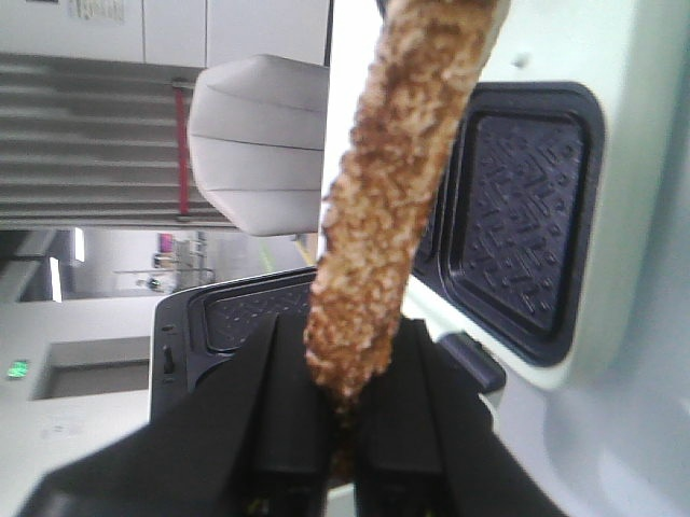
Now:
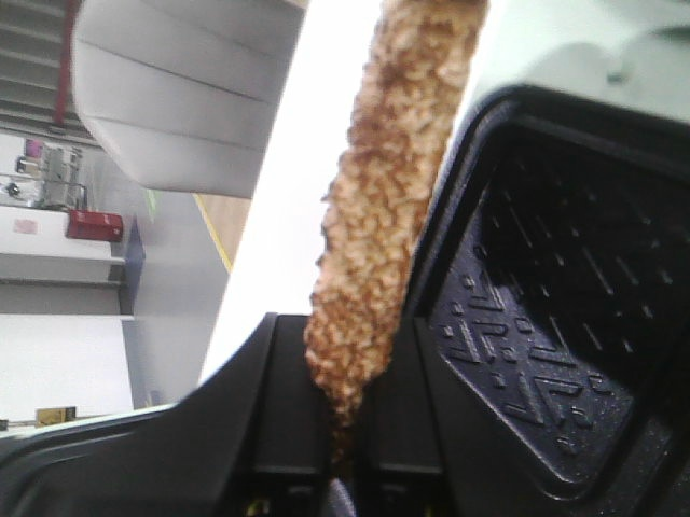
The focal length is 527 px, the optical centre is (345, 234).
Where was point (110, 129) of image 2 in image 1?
[224, 197]
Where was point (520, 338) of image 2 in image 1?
hidden
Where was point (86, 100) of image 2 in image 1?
[203, 179]
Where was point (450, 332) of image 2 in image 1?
hidden
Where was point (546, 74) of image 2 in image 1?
hidden
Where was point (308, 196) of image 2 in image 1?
hidden
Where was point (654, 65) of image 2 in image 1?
hidden
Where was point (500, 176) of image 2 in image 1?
hidden
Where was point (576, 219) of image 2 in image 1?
hidden
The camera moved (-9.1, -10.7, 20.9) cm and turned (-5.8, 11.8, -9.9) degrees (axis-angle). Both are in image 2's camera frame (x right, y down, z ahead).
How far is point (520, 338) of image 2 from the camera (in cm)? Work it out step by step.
In image 1: hidden, so can't triangulate
Depth by eye ≈ 19.7 cm
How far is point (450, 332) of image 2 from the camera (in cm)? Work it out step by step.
In image 1: hidden, so can't triangulate
Depth by eye ≈ 22.7 cm
